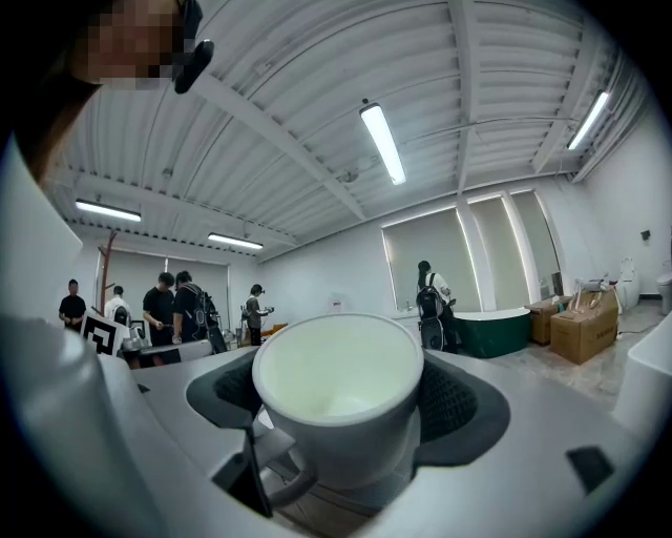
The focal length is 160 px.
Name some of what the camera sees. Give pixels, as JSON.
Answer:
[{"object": "mug", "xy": [338, 395]}]

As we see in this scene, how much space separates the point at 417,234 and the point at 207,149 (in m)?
4.498

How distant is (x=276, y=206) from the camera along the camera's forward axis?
3.307m

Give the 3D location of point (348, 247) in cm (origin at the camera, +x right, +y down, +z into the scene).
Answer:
(31.2, -59.3, 449.4)

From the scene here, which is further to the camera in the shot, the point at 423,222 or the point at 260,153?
the point at 423,222

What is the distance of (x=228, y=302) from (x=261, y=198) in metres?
4.140

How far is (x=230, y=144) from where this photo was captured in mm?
1644

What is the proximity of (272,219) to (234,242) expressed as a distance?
1142 mm

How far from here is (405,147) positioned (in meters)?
2.140

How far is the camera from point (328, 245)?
480.7 cm

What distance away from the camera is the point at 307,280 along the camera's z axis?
16.582ft

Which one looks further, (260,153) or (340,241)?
(340,241)

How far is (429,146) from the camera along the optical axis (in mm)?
2076

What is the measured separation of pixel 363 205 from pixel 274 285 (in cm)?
424.8

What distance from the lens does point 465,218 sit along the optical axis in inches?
120.35

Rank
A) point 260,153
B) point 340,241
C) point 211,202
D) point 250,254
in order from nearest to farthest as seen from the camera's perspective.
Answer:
point 260,153
point 211,202
point 340,241
point 250,254

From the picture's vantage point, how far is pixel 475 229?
9.648ft

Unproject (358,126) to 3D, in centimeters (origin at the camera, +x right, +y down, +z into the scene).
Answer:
(29.5, -195.6, 175.2)
